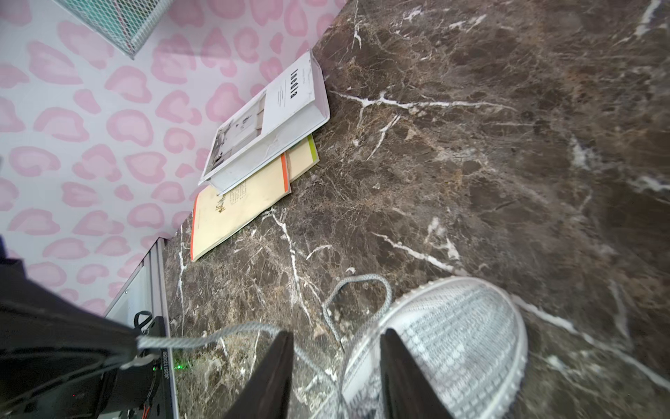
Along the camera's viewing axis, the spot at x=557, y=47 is 239 mm out.
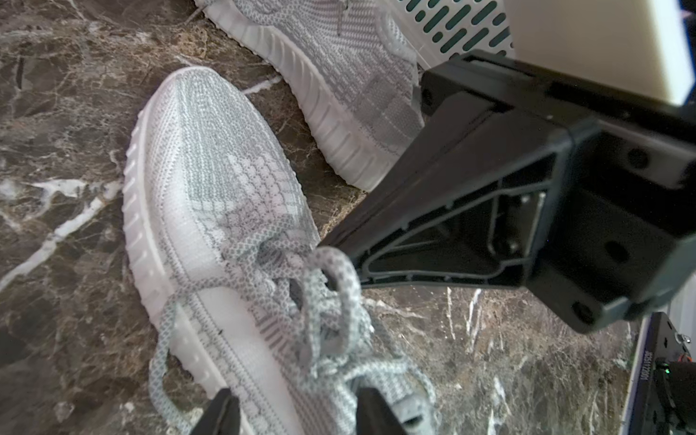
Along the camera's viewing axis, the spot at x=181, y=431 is 135 mm out.
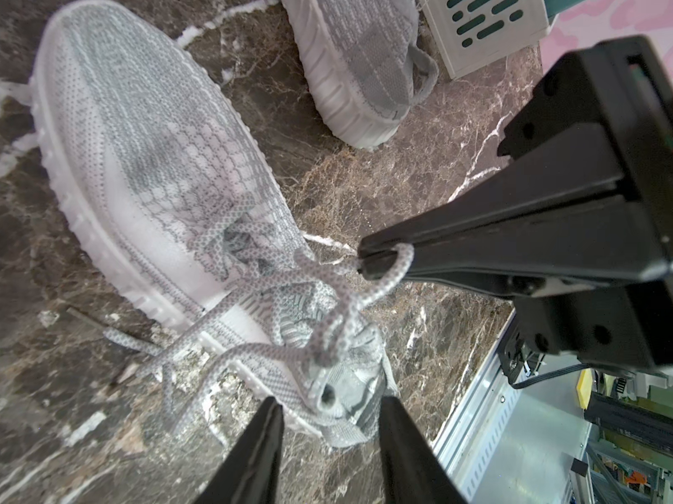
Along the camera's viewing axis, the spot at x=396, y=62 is 157 mm out.
